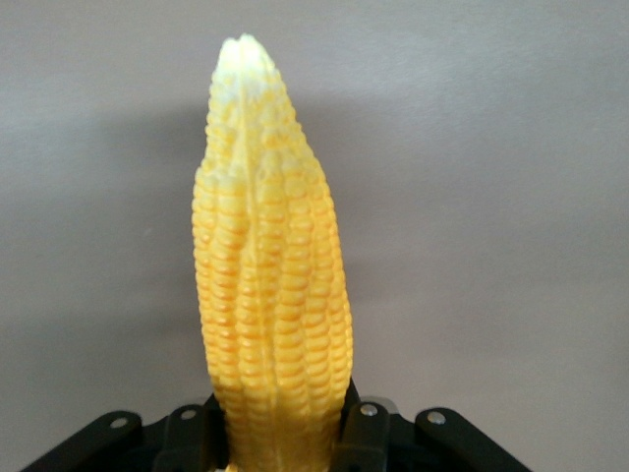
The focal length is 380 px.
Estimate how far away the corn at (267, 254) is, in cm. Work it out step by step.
Physical span ≈ 4.2 cm
Edge pixels: (196, 263), (340, 246)
Apparent span = sqrt((340 - 196)^2 + (263 - 246)^2) = 145 px
Depth = focal length * physical span / apparent span = 380 * 4.2 / 145 = 11.0 cm
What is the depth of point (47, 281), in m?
0.264
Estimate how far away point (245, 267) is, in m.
0.102
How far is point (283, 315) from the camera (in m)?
0.105
